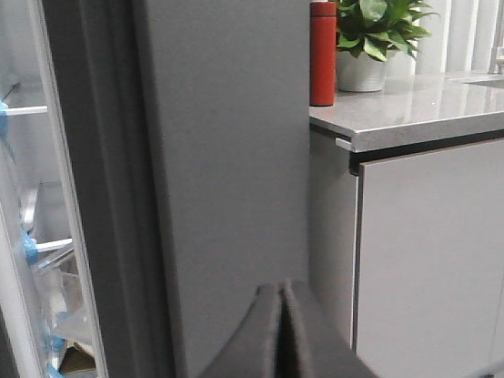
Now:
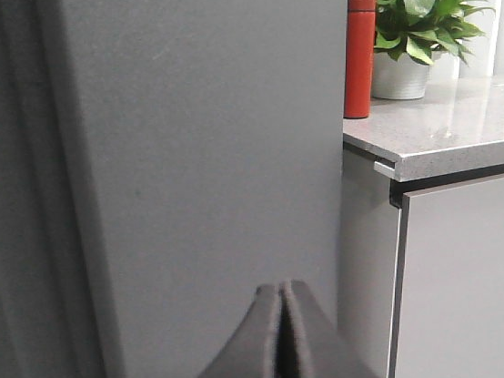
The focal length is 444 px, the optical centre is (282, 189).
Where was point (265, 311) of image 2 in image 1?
on the gripper
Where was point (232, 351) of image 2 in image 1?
on the gripper
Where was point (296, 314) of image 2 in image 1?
on the gripper
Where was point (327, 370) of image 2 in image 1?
on the gripper
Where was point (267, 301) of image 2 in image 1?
on the gripper
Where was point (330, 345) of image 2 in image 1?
on the gripper
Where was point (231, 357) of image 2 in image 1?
on the gripper
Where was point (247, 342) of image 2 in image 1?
on the gripper
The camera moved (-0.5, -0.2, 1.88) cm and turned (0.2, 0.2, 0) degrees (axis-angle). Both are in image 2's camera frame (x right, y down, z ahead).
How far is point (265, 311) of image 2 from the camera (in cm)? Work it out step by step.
Same point in image 1: it moves with the camera, so can't triangulate
Depth by eye ≈ 9.6 cm
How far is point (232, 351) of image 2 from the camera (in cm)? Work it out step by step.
Same point in image 1: it moves with the camera, so can't triangulate
Depth by eye ≈ 8.1 cm
